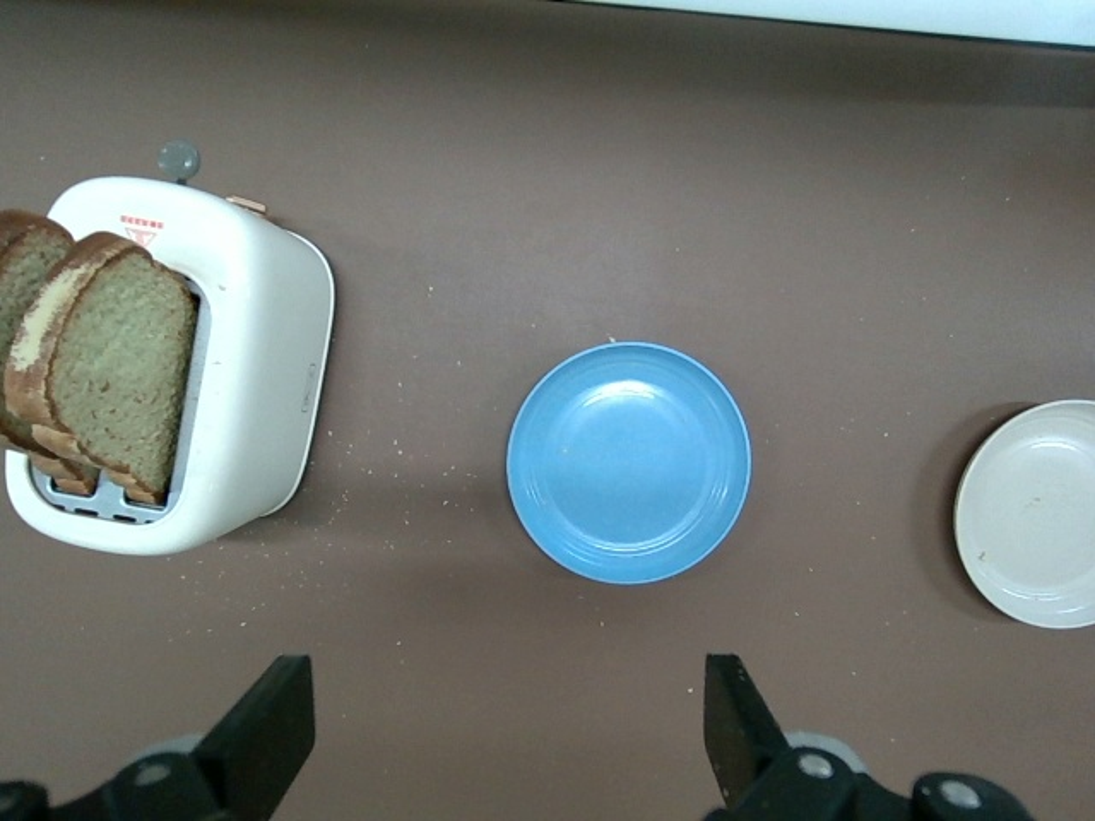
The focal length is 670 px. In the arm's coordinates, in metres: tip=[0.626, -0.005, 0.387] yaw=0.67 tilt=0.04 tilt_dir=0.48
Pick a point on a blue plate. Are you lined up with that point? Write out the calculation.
Blue plate: at (628, 462)
Going straight down, the gripper lands at: (525, 450)
Gap right in the image: about 0.085 m
Gap up in the image: about -0.013 m
Image right, in the arm's axes = (cos(yaw), sin(yaw)) = (cos(0.67), sin(0.67)) = (0.784, 0.621)
Image up, in the arm's axes = (-sin(yaw), cos(yaw)) = (-0.621, 0.784)
Move = gap right * image right + gap up * image up = 0.085 * (0.784, 0.621) + (-0.013) * (-0.621, 0.784) = (0.075, 0.043) m
Target = tip + move = (0.626, -0.005) + (0.075, 0.043) = (0.701, 0.038) m
Length of the move = sqrt(0.075^2 + 0.043^2) = 0.086 m
Lined up (within 0.02 m)? 0.086 >= 0.02, so no
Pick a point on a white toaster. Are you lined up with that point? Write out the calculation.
White toaster: at (260, 281)
Going straight down, the gripper lands at: (525, 450)
Gap right in the image: about -0.155 m
Gap up in the image: about 0.124 m
Image right, in the arm's axes = (cos(yaw), sin(yaw)) = (cos(0.67), sin(0.67)) = (0.784, 0.621)
Image up, in the arm's axes = (-sin(yaw), cos(yaw)) = (-0.621, 0.784)
Move = gap right * image right + gap up * image up = -0.155 * (0.784, 0.621) + 0.124 * (-0.621, 0.784) = (-0.199, 0.001) m
Target = tip + move = (0.626, -0.005) + (-0.199, 0.001) = (0.427, -0.004) m
Length of the move = sqrt((-0.199)^2 + 0.001^2) = 0.199 m
Lined up (within 0.02 m)? 0.199 >= 0.02, so no
